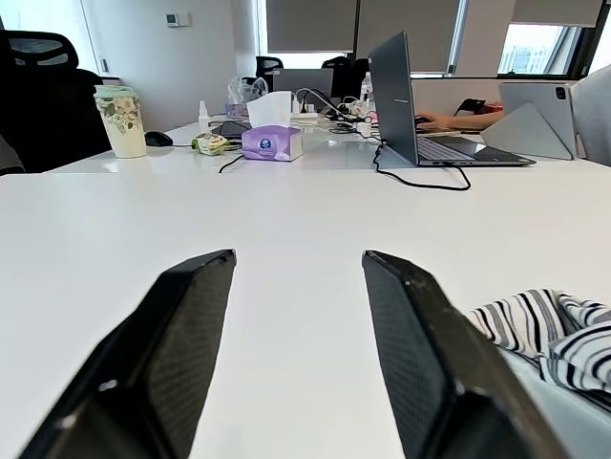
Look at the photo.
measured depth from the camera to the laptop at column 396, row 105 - 60.1 centimetres
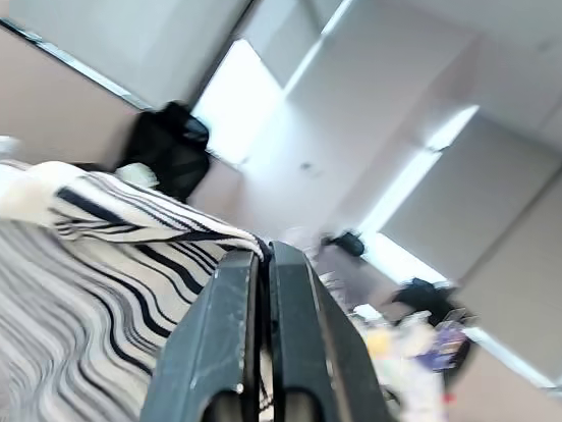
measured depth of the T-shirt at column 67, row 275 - 12.8 centimetres
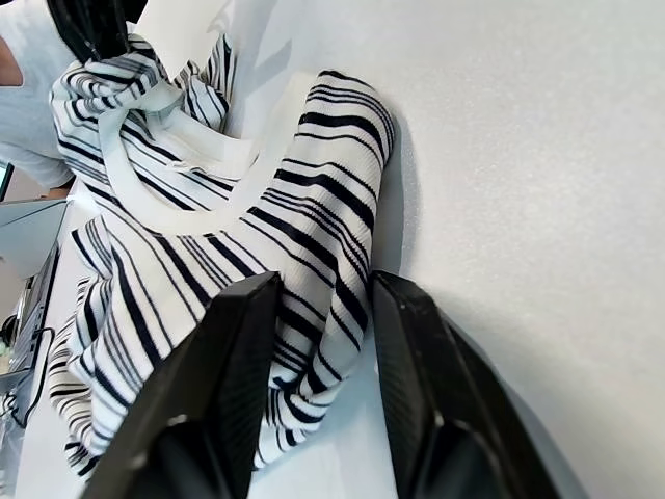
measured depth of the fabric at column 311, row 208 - 10.5 centimetres
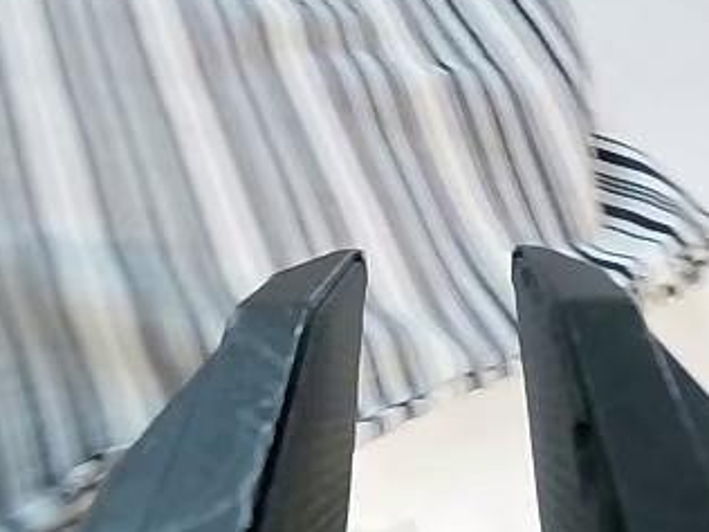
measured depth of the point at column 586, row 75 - 26.0 centimetres
